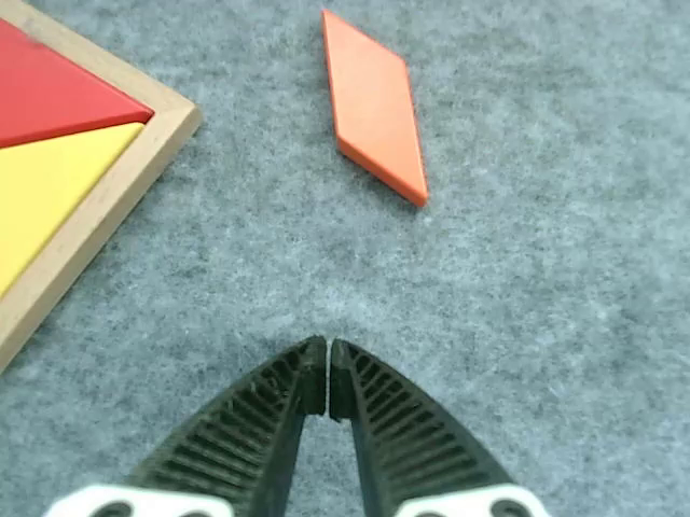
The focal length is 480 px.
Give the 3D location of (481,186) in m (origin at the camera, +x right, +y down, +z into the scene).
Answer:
(0.040, -0.023, 0.156)

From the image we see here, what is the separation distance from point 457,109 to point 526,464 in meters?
0.112

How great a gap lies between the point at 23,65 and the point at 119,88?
0.112 ft

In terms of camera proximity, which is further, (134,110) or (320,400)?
(134,110)

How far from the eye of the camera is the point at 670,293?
144mm

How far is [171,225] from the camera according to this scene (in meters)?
0.156

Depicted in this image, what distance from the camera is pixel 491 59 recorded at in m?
0.169

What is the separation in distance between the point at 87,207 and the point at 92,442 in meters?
0.069

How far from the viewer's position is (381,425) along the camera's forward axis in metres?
0.094

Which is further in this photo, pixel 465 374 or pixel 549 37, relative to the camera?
pixel 549 37

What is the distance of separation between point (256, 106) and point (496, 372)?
11.6 cm

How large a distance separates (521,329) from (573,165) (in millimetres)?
57

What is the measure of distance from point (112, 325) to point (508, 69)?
0.153 meters

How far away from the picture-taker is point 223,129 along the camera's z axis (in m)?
0.164

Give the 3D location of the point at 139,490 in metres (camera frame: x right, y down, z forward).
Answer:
(-0.034, 0.036, 0.076)

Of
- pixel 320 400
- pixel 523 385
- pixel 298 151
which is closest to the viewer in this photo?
pixel 320 400

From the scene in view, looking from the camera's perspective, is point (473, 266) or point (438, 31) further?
point (438, 31)

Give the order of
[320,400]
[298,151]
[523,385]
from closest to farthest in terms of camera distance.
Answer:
[320,400] < [523,385] < [298,151]

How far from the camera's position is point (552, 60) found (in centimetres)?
16.8

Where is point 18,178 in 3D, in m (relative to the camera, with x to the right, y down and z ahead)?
(-0.104, -0.025, 0.150)

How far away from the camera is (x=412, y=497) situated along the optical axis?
3.07 inches

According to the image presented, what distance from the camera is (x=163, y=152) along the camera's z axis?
0.507 ft

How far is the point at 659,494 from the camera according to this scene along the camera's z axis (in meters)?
0.131
